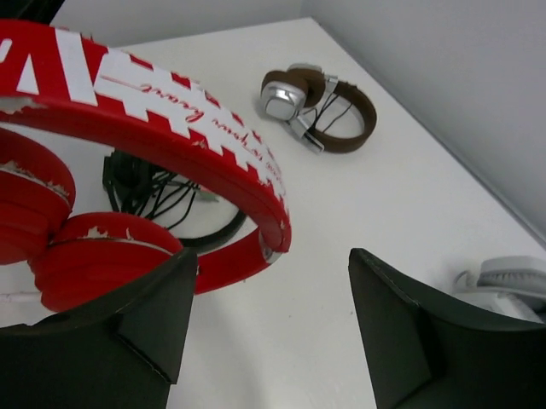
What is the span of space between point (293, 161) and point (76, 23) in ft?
1.674

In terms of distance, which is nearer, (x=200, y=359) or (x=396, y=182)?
(x=200, y=359)

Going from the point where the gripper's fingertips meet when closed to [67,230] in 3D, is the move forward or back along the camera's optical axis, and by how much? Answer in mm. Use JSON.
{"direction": "forward", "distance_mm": 24}

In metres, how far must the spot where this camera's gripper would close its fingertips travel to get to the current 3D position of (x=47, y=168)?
0.115

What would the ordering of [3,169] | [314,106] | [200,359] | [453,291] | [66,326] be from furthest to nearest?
[314,106]
[453,291]
[200,359]
[3,169]
[66,326]

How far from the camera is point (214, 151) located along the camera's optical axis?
0.096 metres

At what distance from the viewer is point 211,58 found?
63.8 centimetres

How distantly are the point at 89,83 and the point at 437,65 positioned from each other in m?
0.669

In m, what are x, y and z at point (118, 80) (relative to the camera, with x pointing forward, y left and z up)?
(0.083, 0.040, 0.032)

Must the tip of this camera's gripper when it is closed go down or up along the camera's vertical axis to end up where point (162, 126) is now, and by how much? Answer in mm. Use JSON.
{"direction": "up", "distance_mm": 43}

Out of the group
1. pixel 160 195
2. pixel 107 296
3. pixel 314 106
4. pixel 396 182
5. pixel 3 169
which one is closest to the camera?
pixel 107 296

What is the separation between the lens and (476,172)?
593 mm

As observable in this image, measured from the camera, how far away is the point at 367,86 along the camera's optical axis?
0.664m

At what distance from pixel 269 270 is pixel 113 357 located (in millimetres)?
347

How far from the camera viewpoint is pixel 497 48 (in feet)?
1.698

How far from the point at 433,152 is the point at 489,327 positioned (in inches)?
22.95

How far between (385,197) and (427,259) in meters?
0.110

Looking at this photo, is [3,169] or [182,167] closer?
[182,167]

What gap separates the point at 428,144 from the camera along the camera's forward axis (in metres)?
0.597

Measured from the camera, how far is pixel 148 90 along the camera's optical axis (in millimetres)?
87

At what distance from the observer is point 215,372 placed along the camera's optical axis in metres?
0.346

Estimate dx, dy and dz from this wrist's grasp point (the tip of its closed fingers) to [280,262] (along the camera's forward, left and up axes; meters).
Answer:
(0.278, -0.004, -0.046)

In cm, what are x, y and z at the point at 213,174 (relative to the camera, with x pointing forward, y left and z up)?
(10.0, 1.9, 1.0)

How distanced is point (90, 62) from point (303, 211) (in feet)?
1.316

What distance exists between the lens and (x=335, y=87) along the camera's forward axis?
595mm

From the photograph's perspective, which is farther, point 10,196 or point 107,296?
point 10,196

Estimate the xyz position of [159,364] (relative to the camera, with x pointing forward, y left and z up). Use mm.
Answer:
(101, 36, -47)
